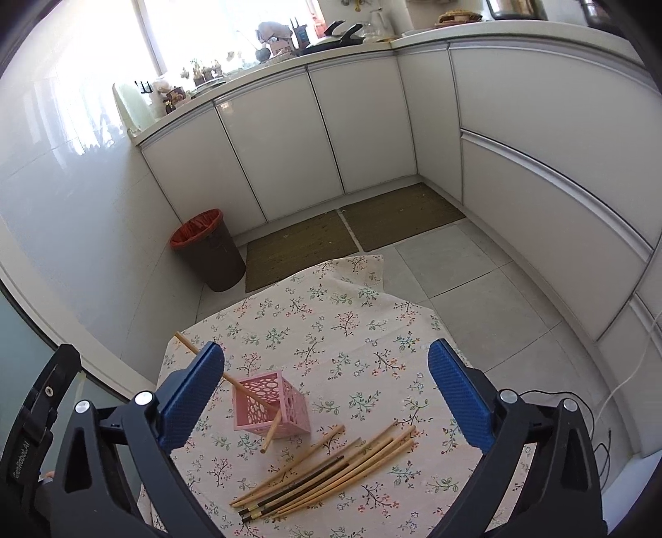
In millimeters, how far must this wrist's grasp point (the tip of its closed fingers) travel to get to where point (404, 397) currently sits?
275

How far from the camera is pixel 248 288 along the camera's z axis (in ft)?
3.376

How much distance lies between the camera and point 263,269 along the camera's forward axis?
42.83 inches

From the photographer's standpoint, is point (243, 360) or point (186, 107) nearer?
point (243, 360)

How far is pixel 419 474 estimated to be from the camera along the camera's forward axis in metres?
0.242

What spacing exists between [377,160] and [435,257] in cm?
55.9

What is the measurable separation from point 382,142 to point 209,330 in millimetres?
1043

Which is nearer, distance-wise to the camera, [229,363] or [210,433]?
[210,433]

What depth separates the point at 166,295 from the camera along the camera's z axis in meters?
0.828

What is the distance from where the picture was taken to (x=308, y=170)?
1.081 meters

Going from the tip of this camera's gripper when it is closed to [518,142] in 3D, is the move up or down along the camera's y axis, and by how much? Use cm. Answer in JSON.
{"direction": "up", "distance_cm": 38.4}

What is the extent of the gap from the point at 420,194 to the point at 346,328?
0.979 m

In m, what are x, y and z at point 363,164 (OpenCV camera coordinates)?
(0.173, -0.511, 1.109)

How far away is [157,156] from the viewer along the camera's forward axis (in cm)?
85.2

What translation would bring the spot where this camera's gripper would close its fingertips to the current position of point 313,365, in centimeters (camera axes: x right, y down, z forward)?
(-2.3, 12.1, 28.8)

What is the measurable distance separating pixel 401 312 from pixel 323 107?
900 mm

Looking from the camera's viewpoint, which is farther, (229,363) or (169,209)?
(169,209)

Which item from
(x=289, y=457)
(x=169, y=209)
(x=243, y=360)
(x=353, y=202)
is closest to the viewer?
(x=289, y=457)

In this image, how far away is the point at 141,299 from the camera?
0.681m

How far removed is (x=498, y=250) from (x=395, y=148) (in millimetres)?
662

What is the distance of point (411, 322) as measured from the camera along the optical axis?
1.383ft

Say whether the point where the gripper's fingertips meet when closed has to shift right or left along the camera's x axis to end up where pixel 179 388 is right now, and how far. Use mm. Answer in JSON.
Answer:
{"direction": "left", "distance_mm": 53}

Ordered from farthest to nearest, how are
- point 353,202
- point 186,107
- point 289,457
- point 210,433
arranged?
1. point 353,202
2. point 186,107
3. point 210,433
4. point 289,457

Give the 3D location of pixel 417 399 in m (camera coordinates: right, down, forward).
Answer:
(0.134, 0.184, 0.324)

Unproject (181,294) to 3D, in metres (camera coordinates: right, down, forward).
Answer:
(-0.599, 0.089, 0.931)

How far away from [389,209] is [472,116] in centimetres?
61.5

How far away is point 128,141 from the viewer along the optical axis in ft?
2.357
